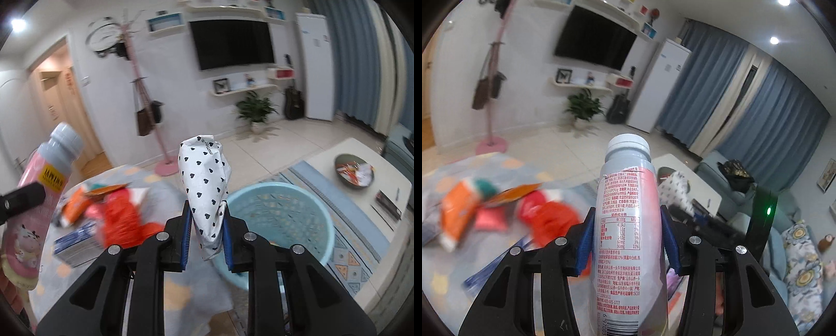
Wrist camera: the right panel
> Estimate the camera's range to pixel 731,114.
82.5 in
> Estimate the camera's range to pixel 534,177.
11.6 in
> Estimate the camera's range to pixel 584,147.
69.4 in
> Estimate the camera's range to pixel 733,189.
58.3 in
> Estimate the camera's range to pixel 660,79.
85.9 in
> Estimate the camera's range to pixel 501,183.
9.7 in
